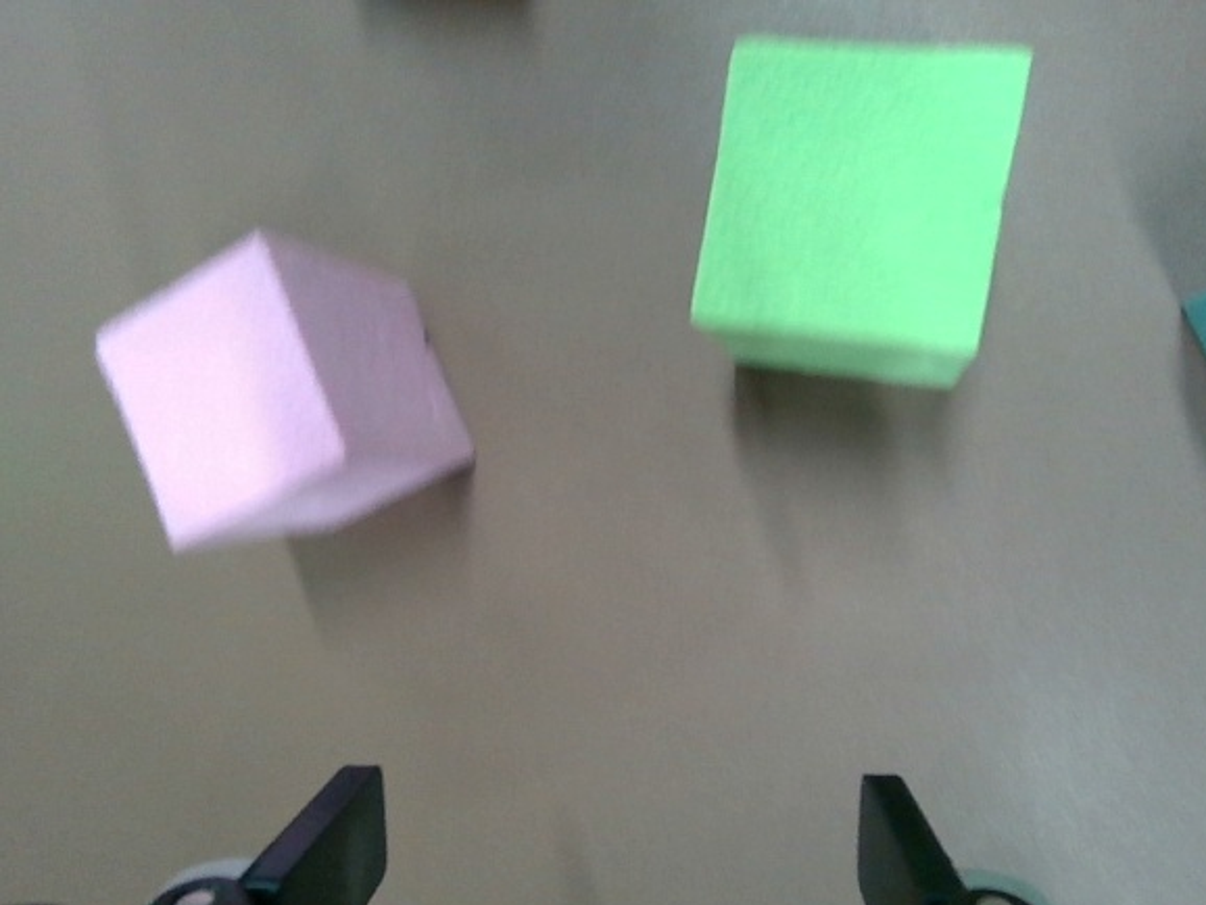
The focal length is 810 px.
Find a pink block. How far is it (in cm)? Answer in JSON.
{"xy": [282, 395], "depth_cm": 19.9}
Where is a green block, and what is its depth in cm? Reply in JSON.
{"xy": [860, 211], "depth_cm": 16.7}
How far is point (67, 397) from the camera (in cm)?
29.2
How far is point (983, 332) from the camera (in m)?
0.218
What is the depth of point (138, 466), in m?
0.287
